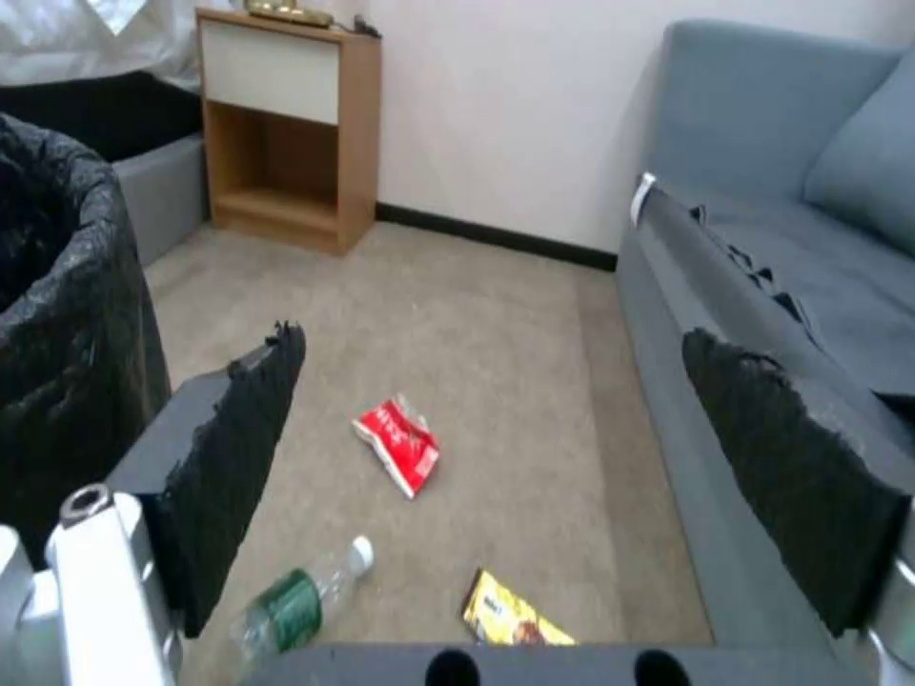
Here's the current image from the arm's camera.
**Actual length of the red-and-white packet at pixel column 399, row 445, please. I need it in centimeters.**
It comes to about 15.3 cm.

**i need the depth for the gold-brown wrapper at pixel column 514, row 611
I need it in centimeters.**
The camera is 56.1 cm from the gold-brown wrapper at pixel column 514, row 611.

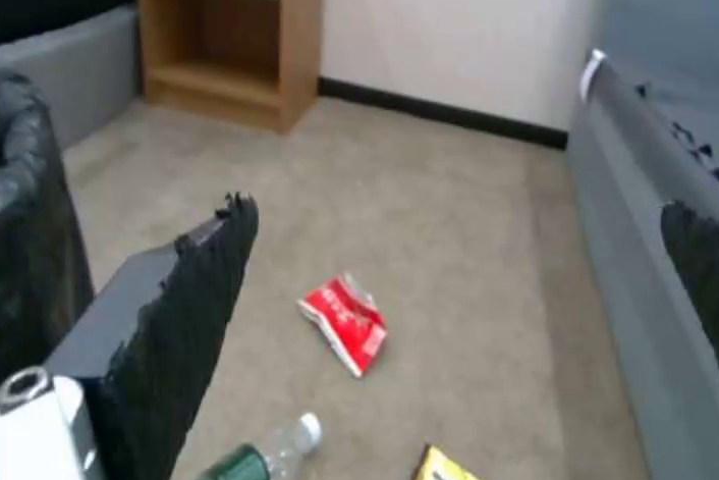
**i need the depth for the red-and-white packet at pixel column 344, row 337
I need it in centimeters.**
The camera is 77.2 cm from the red-and-white packet at pixel column 344, row 337.

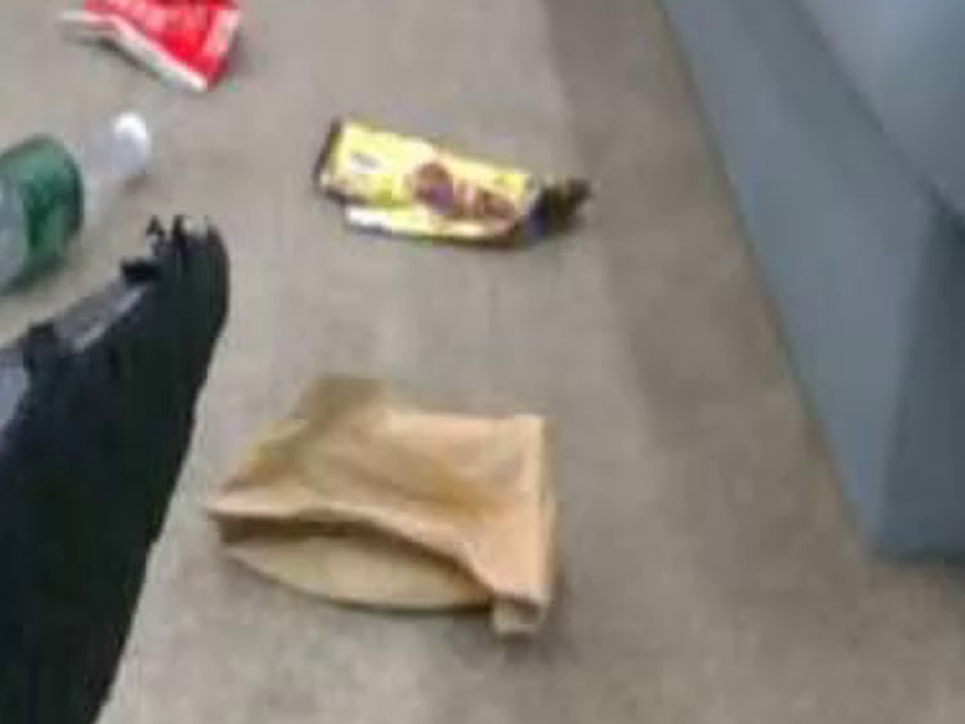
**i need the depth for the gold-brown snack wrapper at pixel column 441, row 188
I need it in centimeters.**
The camera is 93.1 cm from the gold-brown snack wrapper at pixel column 441, row 188.

